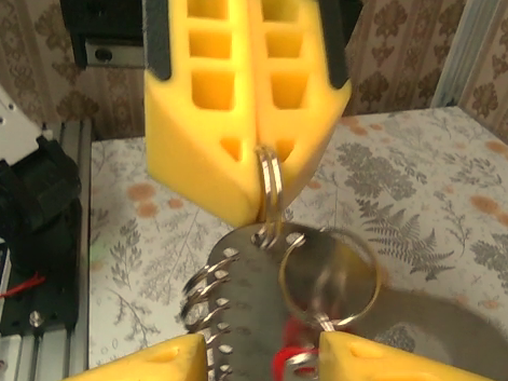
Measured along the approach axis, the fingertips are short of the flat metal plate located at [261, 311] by 0.011 m.
